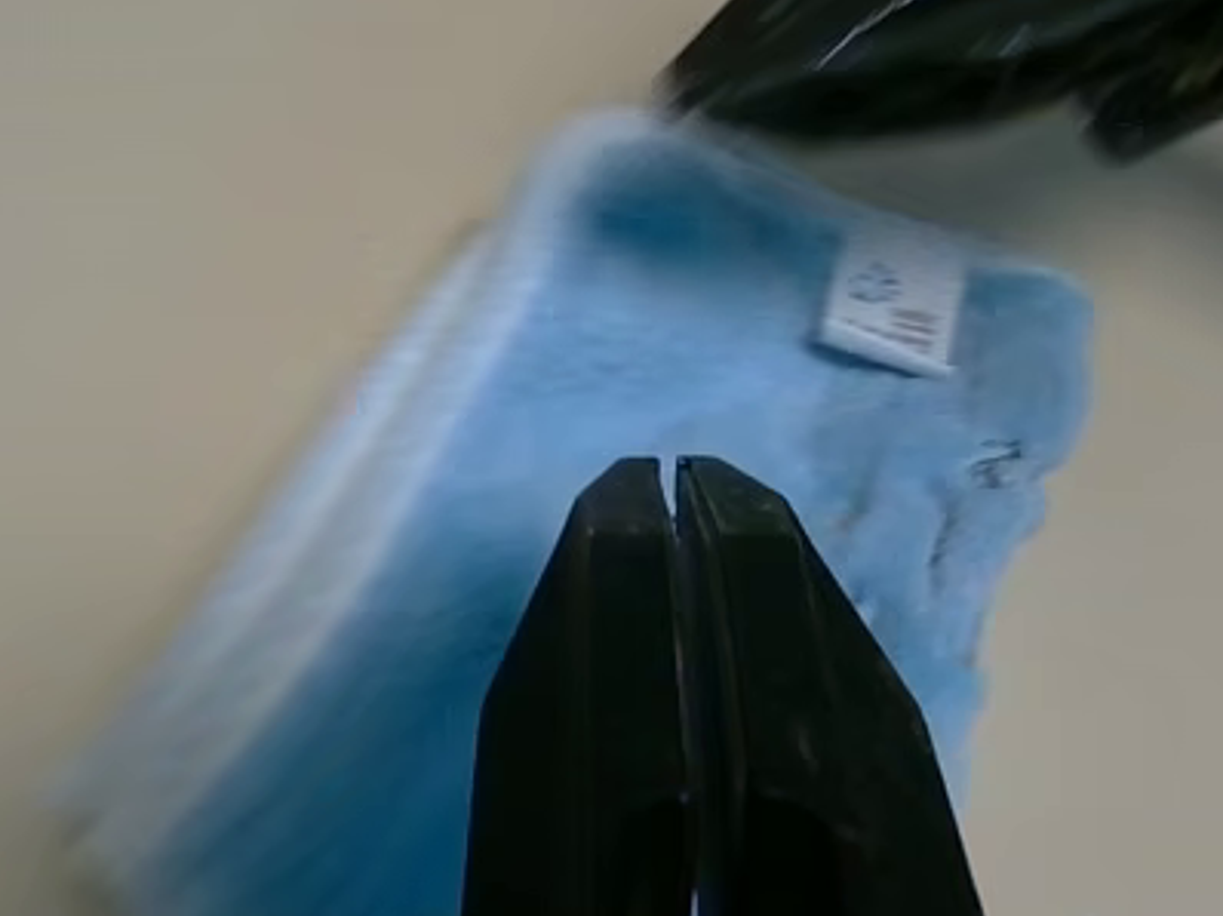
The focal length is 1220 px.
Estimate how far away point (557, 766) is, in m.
0.077
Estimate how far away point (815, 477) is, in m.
0.213
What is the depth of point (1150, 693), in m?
0.213
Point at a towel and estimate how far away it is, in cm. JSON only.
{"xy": [268, 803], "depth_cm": 17.0}
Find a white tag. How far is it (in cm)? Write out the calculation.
Position in the image: (898, 275)
Opposite edges: (832, 277), (957, 310)
Size in the image = √((957 - 832)² + (310 - 277)²) = 129 px
Physical size ≈ 2.5 cm
Depth = focal length · physical size / size in the image = 1220 · 2.5 / 129 = 23.6 cm
